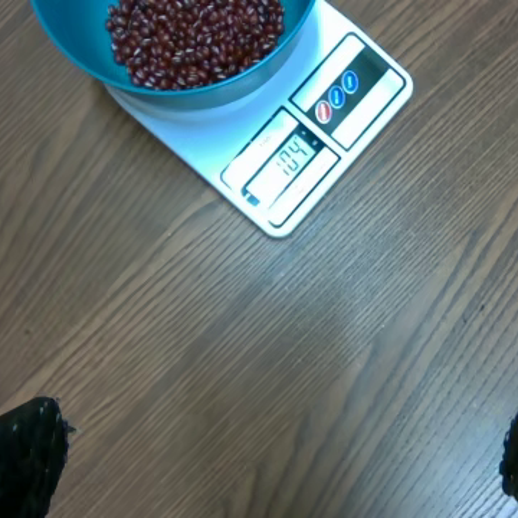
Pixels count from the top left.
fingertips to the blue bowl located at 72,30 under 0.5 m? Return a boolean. true
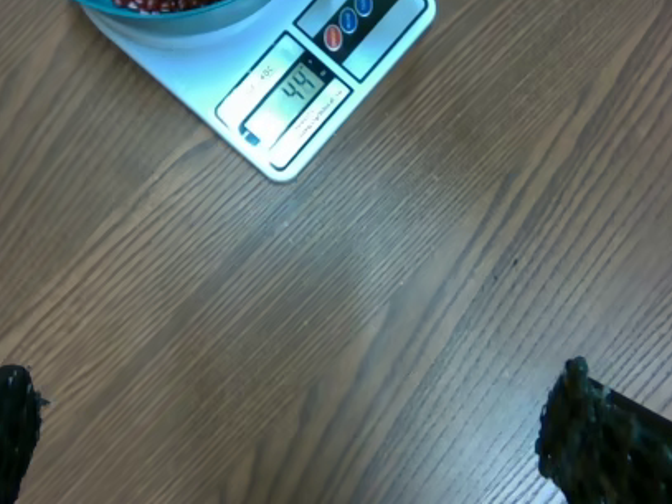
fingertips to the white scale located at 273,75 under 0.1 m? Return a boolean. false
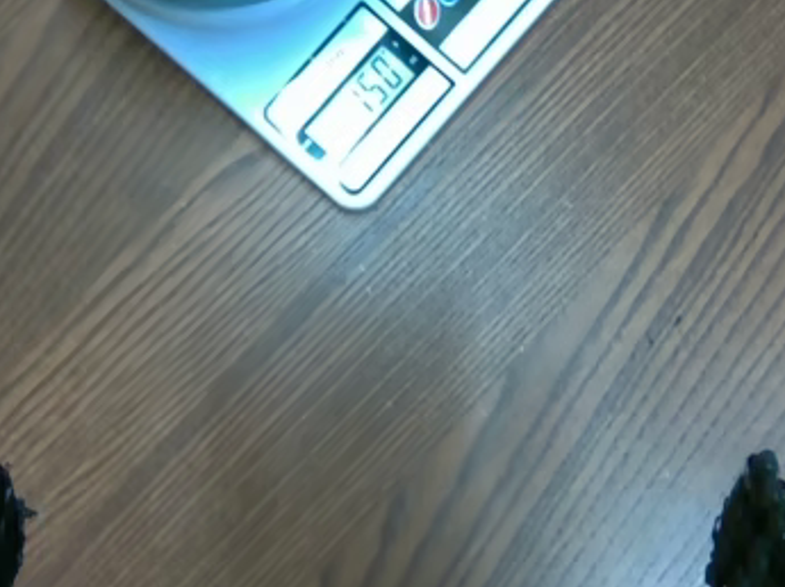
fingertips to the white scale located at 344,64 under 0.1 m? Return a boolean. false
